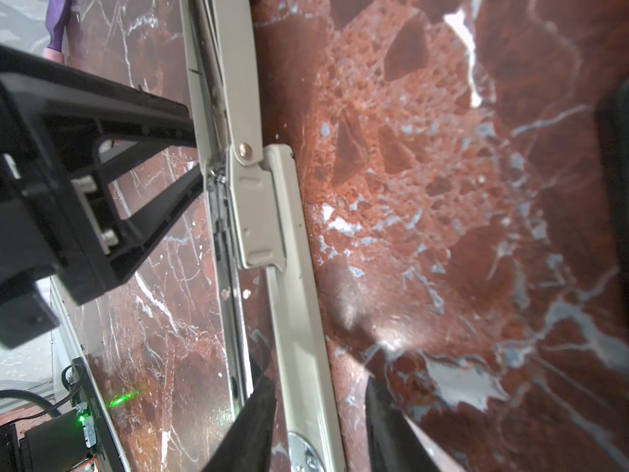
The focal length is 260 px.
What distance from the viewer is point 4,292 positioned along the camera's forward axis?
0.265 ft

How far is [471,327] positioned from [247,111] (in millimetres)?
106

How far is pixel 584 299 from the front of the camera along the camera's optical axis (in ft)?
0.209

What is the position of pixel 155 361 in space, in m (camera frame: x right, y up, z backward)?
(-0.138, -0.102, -0.232)

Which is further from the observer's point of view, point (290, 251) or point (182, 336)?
point (182, 336)

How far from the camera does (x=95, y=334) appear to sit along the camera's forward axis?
13.91 inches

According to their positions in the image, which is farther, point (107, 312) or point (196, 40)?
point (107, 312)

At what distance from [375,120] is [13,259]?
0.117m

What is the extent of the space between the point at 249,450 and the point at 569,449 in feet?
0.267

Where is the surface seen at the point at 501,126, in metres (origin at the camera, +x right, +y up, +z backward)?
(0.050, 0.028, -0.071)

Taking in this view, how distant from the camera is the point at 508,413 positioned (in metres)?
0.075

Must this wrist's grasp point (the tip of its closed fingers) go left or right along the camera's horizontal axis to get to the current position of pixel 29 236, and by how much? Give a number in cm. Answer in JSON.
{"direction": "left", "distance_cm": 8.2}

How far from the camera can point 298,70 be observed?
0.367ft

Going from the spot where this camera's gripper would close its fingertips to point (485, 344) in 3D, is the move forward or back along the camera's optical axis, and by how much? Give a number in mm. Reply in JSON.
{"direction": "back", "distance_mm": 17}

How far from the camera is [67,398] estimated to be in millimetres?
389

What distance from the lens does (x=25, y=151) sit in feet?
0.246

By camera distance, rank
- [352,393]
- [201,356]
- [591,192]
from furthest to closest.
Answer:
[201,356], [352,393], [591,192]

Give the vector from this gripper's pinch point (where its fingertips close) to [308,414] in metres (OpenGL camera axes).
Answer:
(-0.002, -0.020, -0.018)

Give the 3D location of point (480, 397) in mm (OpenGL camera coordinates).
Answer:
(50, -45, -79)

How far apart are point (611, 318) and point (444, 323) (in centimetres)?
3.7

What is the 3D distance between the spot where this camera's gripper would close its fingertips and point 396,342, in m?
0.033

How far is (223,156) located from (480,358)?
11.6 centimetres

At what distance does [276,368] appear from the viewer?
0.123m

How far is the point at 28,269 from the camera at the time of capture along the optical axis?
8.3 cm

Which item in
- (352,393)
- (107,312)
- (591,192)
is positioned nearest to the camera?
(591,192)

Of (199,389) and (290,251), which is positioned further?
(199,389)

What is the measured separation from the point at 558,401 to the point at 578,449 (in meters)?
0.011
